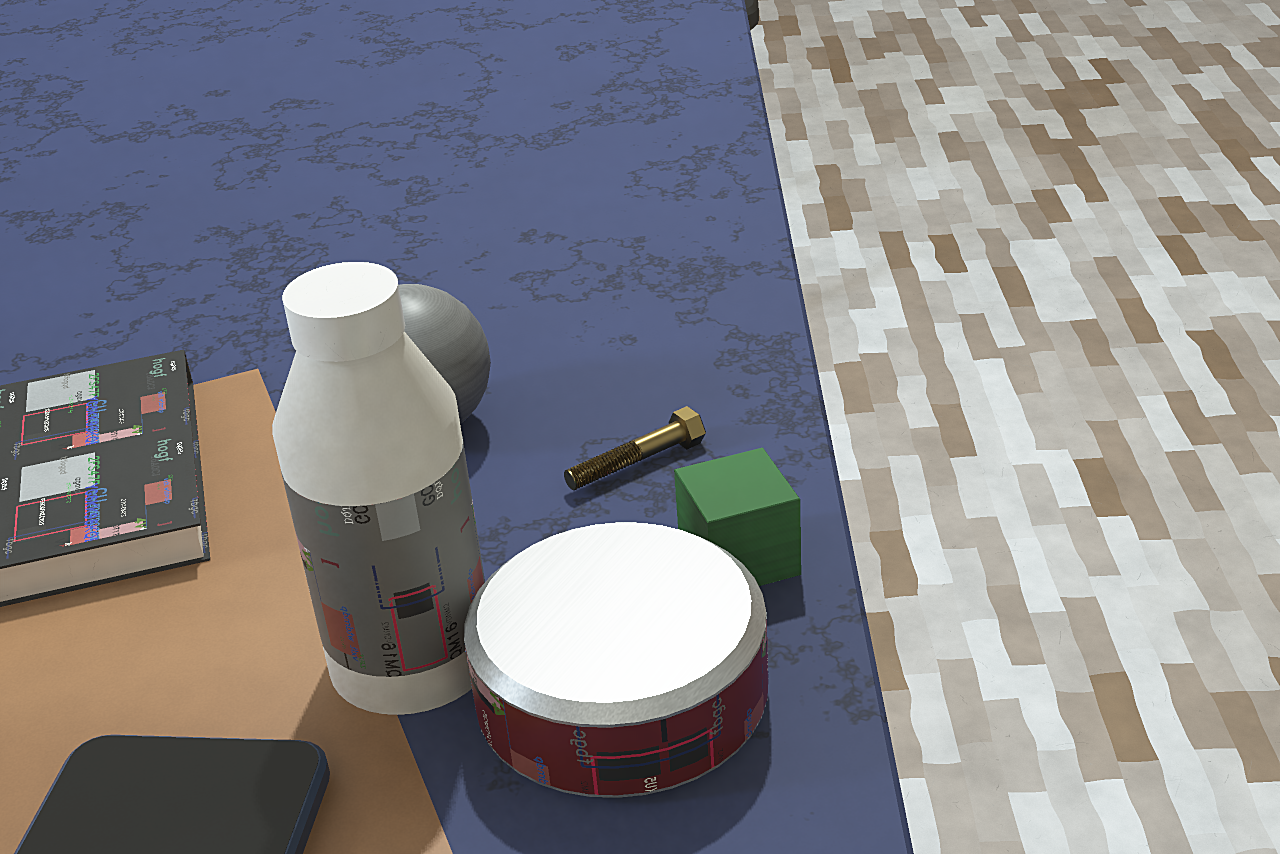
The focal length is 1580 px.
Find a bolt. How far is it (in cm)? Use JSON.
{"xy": [640, 448], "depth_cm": 55.2}
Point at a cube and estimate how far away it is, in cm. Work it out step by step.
Location: (743, 512)
Edges: (692, 533), (799, 507)
Apparent span = √((799 − 692)² + (533 − 507)²) = 110 px
True span ≈ 3.4 cm
Depth = focal length × true span / apparent span = 1580 × 3.4 / 110 = 48.8 cm
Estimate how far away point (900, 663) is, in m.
1.615
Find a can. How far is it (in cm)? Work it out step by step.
Location: (618, 659)
Edges: (467, 660), (767, 660)
Apparent span = 767 − 467 = 300 px
True span ≈ 8.2 cm
Depth = focal length × true span / apparent span = 1580 × 8.2 / 300 = 43.2 cm
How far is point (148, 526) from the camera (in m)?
0.521
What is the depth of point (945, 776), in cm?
148.4
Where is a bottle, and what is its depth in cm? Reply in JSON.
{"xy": [377, 493], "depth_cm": 41.8}
